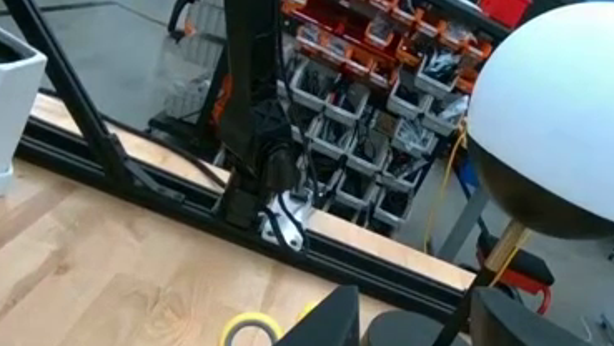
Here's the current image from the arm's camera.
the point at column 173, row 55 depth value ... 3.982 m.
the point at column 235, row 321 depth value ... 0.518 m.
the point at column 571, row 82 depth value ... 0.392 m.
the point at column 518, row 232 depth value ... 0.477 m.
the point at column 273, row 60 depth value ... 0.552 m.
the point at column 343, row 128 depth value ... 2.266 m.
